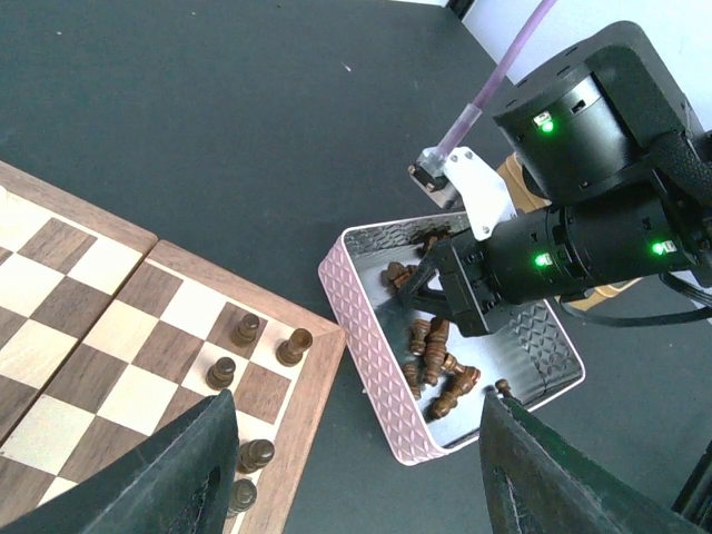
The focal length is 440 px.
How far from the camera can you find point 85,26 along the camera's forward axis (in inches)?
15.26

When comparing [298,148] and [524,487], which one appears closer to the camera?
[524,487]

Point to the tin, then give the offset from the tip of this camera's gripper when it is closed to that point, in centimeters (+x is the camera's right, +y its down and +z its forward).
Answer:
(361, 322), offset (0.2, 0.4, 21.6)

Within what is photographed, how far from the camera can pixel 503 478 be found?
0.08 m

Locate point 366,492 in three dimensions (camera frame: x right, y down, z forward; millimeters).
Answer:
(6, 147, 286)

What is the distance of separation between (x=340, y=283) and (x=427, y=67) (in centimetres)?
42.1

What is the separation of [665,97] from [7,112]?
40.9 cm

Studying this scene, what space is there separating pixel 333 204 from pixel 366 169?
0.07m

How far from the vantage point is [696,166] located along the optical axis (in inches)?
7.25

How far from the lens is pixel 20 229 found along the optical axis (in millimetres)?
255

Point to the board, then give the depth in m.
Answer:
[319,373], 0.288 m

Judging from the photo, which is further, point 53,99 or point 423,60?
point 423,60

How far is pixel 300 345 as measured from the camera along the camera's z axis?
0.859 ft

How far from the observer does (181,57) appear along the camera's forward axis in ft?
1.37

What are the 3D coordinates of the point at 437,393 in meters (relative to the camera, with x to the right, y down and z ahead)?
(0.063, 0.097, 0.344)

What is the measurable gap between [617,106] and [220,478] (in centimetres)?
20.6

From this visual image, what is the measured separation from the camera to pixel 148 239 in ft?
0.93

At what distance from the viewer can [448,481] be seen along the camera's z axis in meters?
0.31

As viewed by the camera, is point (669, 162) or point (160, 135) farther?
point (160, 135)
